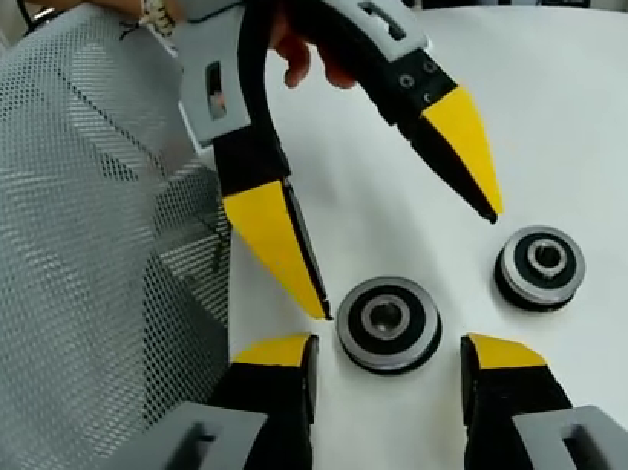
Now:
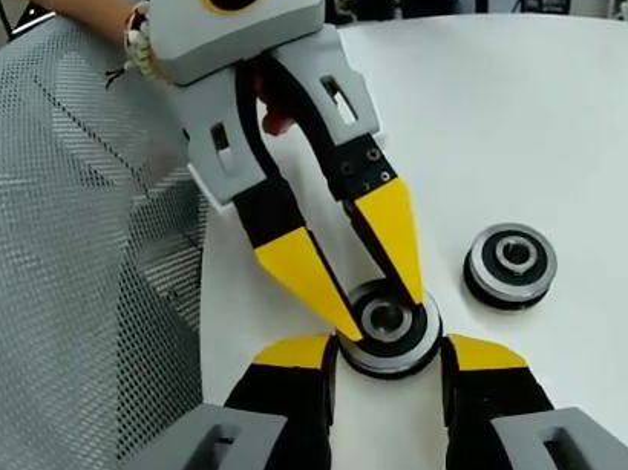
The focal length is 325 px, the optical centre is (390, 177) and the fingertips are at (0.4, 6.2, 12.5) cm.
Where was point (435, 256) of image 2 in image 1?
[467, 255]
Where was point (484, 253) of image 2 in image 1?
[516, 255]
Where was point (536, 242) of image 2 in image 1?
[566, 246]
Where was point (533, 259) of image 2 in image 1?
[563, 263]
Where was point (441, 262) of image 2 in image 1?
[473, 262]
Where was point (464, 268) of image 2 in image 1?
[495, 269]
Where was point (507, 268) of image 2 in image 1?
[538, 271]
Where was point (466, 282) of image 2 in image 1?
[496, 283]
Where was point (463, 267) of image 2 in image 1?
[494, 268]
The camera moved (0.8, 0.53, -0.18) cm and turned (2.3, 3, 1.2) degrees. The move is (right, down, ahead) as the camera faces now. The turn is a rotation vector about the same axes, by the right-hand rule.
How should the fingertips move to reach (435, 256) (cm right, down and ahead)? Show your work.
In image 1: (467, 255)
Lens distortion: too large to triangulate
Depth: about 16.3 cm
Right of the camera = (x - centre x) * depth / focal length = (435 - 390) * 16.3 / 325 = 2.3 cm
Down from the camera = (y - centre y) * depth / focal length = (256 - 177) * 16.3 / 325 = 4.0 cm
From the fingertips = (right, down, depth) - fingertips = (2.3, 4.0, 16.3) - (0.4, 6.2, 12.5) = (1.9, -2.2, 3.8) cm
Would the fingertips close on that exact spot? no
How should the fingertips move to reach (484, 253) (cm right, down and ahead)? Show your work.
In image 1: (516, 255)
Lens distortion: too large to triangulate
Depth: about 14.2 cm
Right of the camera: about 4.3 cm
Down from the camera: about 3.5 cm
From the fingertips = (right, down, depth) - fingertips = (4.3, 3.5, 14.2) - (0.4, 6.2, 12.5) = (3.9, -2.7, 1.7) cm
Would the fingertips close on that exact spot? no
